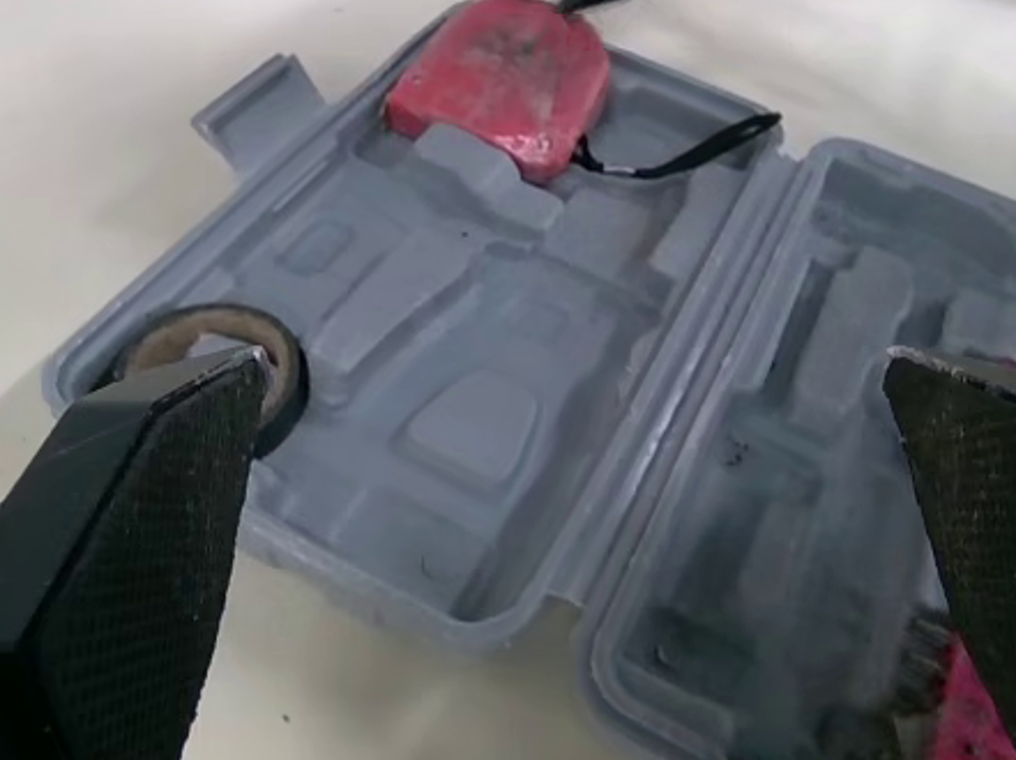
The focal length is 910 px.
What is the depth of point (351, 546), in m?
0.190
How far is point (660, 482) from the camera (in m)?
0.196
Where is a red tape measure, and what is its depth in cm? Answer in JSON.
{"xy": [498, 81], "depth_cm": 28.3}
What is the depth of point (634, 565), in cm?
18.2
